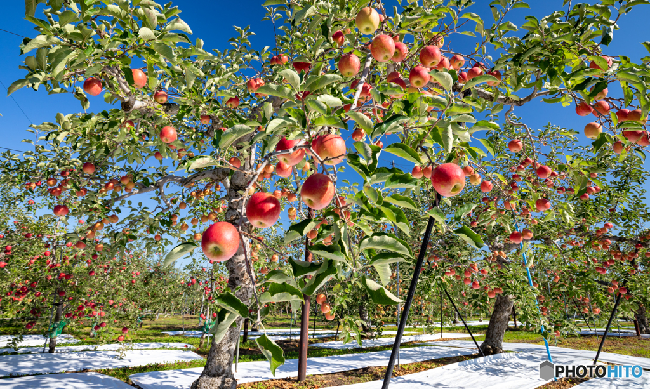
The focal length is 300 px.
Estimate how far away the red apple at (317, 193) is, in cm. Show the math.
Edges: (317, 173), (317, 209)
Real size ≈ 13.2 cm
Apparent size = 209 − 173 = 36 px
Depth = focal length × real size / apparent size = 300 × 13.2 / 36 = 110.0 cm
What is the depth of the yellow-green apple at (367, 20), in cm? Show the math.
Edges: (367, 6), (367, 34)
Real size ≈ 15.0 cm
Apparent size = 34 − 6 = 28 px
Depth = focal length × real size / apparent size = 300 × 15.0 / 28 = 160.7 cm
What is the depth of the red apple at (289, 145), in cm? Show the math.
Edges: (276, 150), (304, 150)
Real size ≈ 13.9 cm
Apparent size = 304 − 276 = 28 px
Depth = focal length × real size / apparent size = 300 × 13.9 / 28 = 148.9 cm
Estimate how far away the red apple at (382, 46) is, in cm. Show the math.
Edges: (382, 34), (382, 61)
Real size ≈ 14.7 cm
Apparent size = 61 − 34 = 27 px
Depth = focal length × real size / apparent size = 300 × 14.7 / 27 = 163.3 cm
